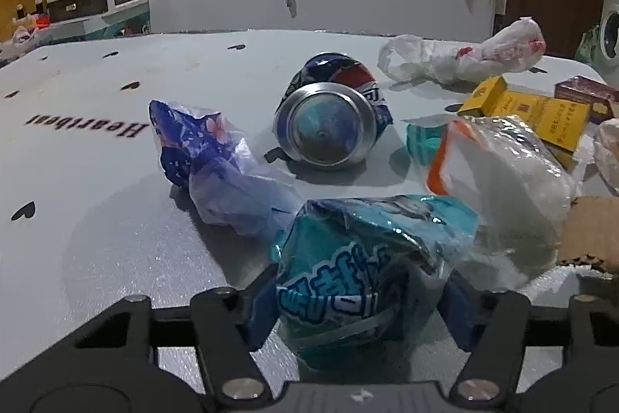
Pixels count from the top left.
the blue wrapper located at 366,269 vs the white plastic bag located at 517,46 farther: the white plastic bag
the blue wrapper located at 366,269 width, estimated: 5.6 centimetres
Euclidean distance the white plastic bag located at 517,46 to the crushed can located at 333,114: 23.0 centimetres
